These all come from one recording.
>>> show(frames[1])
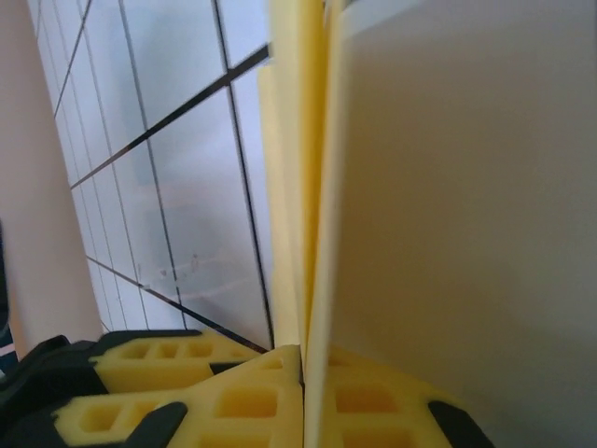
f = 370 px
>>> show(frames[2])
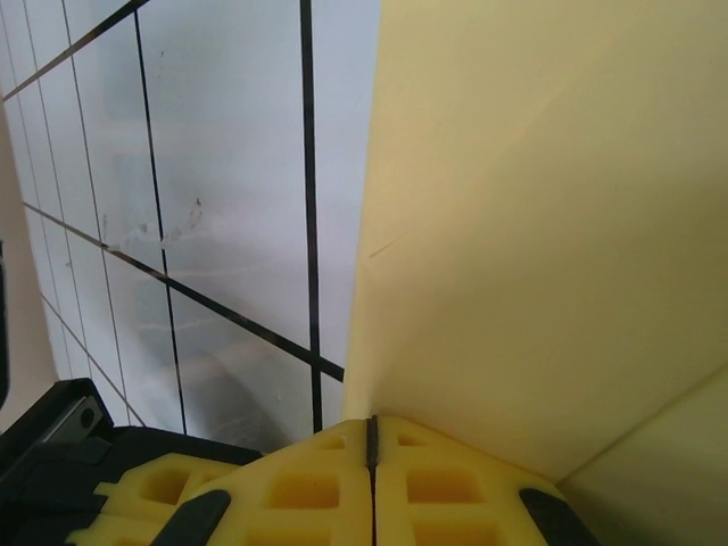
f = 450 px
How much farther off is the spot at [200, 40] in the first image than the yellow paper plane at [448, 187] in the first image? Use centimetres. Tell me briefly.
By about 6.4 cm.
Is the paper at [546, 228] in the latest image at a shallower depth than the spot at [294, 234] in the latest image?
Yes
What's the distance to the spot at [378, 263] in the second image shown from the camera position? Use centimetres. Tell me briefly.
I'd estimate 8.8 cm.
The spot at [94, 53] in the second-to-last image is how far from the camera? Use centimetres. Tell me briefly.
Estimated at 25.9 cm.
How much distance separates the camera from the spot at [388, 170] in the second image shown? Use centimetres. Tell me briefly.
Maybe 8.2 cm.
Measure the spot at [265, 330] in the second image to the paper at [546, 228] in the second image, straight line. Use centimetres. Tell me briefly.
Straight line: 8.7 cm.
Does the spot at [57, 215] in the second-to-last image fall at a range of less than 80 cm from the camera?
Yes
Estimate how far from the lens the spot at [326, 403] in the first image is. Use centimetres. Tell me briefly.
Close to 6.3 cm.
